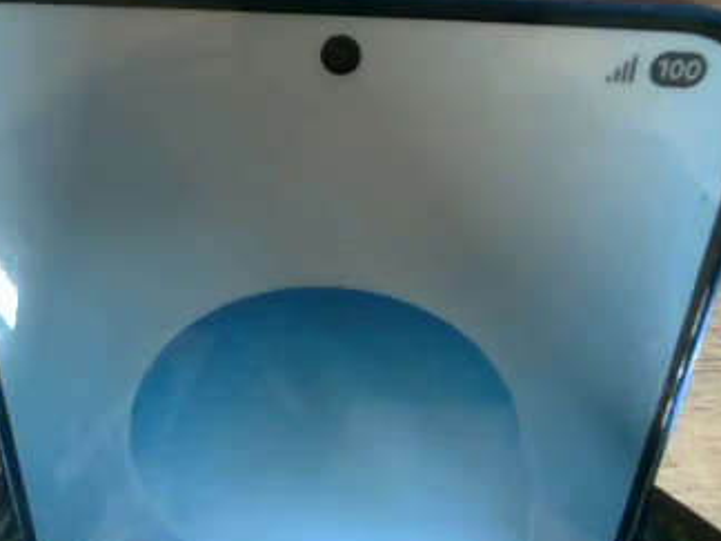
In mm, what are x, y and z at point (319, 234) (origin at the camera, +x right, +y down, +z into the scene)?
(-4, -4, 74)

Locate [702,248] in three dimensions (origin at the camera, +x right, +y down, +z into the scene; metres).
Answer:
(0.035, -0.002, 0.074)

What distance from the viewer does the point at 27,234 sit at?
73 mm

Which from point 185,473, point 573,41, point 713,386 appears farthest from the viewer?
point 713,386

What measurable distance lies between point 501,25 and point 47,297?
0.053m

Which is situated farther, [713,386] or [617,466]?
[713,386]

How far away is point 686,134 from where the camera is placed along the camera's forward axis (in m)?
0.068

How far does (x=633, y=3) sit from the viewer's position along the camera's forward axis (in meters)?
0.122

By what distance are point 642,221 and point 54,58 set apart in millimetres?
58

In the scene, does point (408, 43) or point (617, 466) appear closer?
point (408, 43)

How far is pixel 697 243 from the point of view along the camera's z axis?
0.242ft

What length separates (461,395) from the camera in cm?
8.2

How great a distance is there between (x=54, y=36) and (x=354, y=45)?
27 millimetres

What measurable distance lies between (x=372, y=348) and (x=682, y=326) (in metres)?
0.033

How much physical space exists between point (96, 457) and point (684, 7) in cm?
11.6

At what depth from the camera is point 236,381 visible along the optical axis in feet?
0.266

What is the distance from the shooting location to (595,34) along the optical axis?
0.065 meters

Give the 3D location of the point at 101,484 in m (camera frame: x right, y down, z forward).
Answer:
(-0.031, 0.026, 0.087)

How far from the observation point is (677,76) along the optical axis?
0.066 m

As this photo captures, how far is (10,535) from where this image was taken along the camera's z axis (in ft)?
0.266

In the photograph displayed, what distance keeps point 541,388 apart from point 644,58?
0.037 metres

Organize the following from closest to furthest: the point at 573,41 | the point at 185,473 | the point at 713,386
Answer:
the point at 573,41 → the point at 185,473 → the point at 713,386

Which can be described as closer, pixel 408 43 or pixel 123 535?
pixel 408 43
